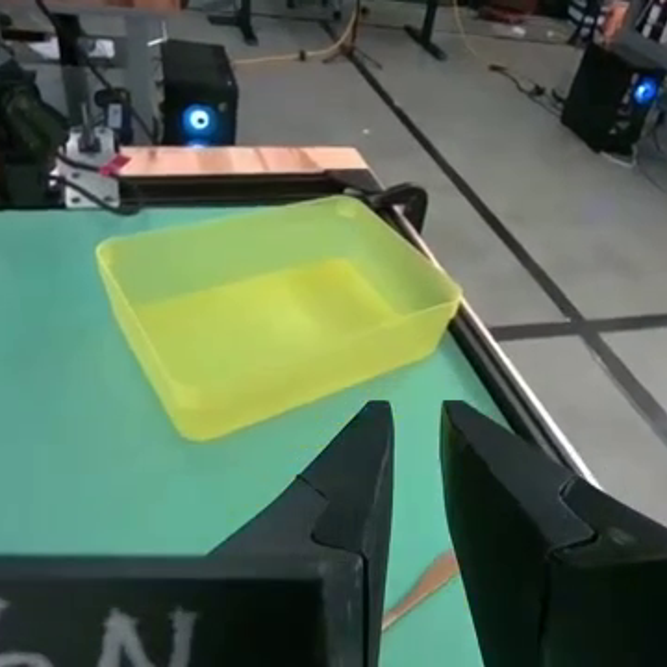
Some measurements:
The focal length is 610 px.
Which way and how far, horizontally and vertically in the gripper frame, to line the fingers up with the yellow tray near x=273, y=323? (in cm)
Shift 9.9cm to the left and 13.1cm down.
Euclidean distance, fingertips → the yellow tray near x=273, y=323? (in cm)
The fingertips are 44.4cm from the yellow tray.
